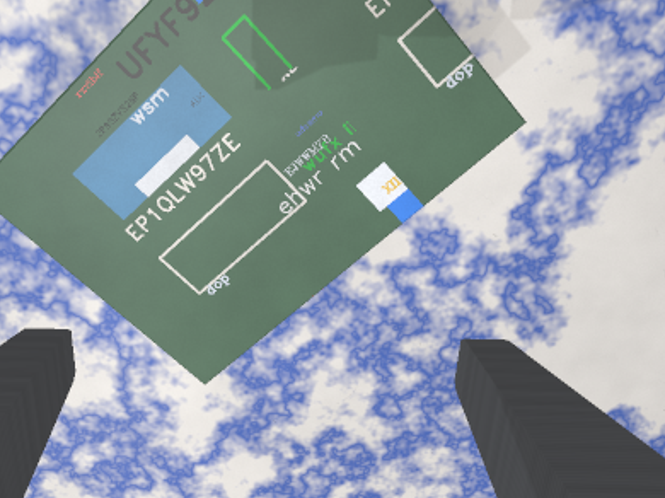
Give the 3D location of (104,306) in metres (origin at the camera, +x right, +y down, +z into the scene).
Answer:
(-0.119, 0.030, 0.295)

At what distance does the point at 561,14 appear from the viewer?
26.6 cm

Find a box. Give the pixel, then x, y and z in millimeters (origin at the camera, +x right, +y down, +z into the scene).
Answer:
[253,127], at (-27, -41, 192)

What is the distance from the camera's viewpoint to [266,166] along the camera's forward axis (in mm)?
199

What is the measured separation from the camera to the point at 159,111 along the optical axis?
0.610 feet

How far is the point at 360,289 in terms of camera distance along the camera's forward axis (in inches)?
12.23

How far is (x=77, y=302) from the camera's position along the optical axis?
292mm

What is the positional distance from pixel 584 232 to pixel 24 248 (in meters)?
0.280

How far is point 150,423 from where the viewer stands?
33.0cm

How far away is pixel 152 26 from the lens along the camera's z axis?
0.174 metres

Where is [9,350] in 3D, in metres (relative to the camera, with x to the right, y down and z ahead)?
(-0.047, 0.015, 0.081)

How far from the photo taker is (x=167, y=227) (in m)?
0.203
